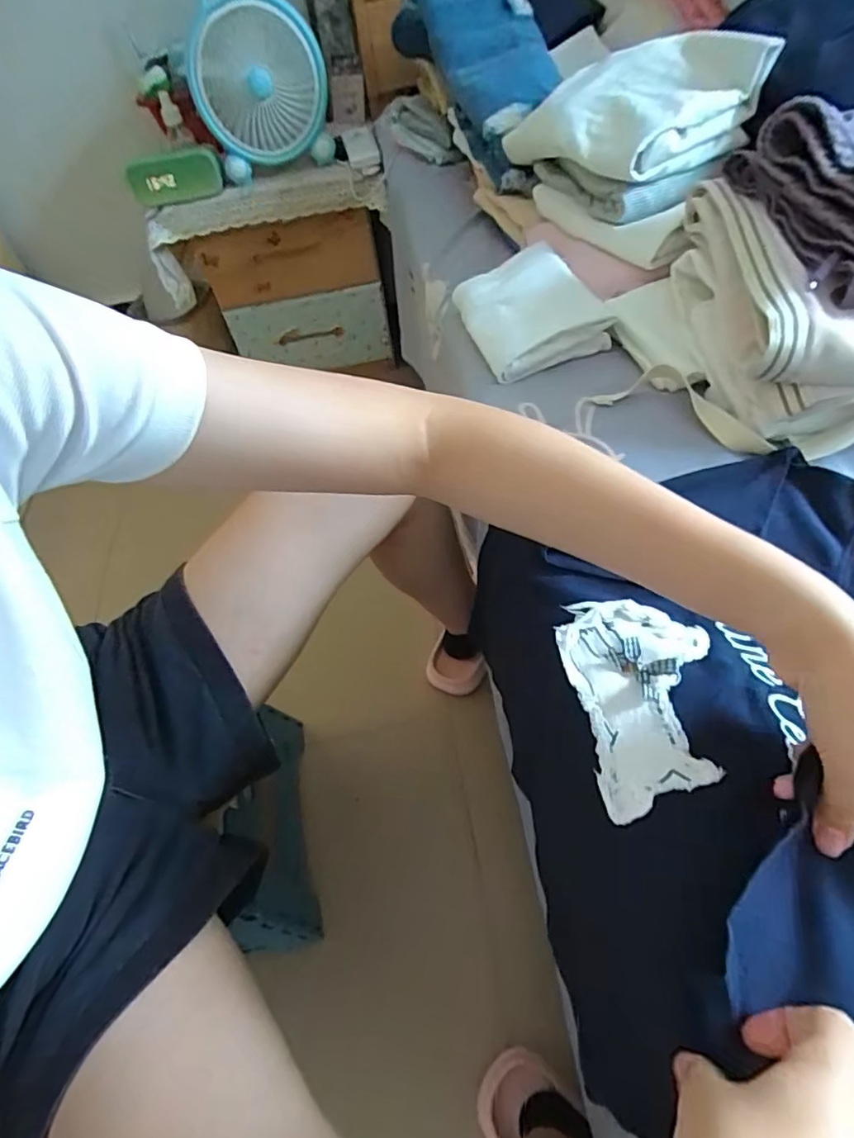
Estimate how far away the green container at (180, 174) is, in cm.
90.7
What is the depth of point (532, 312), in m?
0.536
